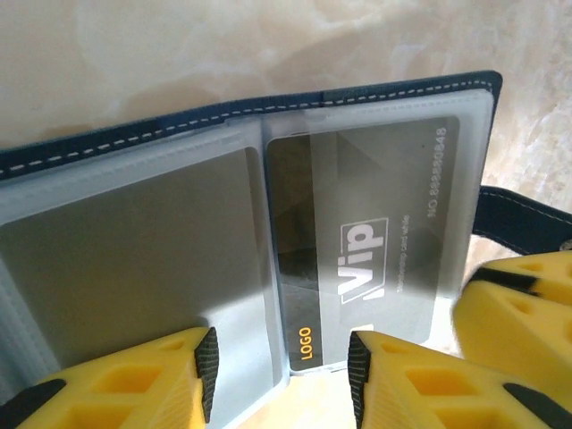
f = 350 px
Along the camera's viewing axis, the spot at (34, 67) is 6.2 centimetres out.
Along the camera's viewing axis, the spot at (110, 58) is 6.9 centimetres out.
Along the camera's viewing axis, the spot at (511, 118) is 21.3 centimetres out.
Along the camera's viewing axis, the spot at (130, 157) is 6.8 centimetres out.
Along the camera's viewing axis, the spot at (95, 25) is 6.6 centimetres out.
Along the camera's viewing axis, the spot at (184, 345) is 8.0 centimetres out.
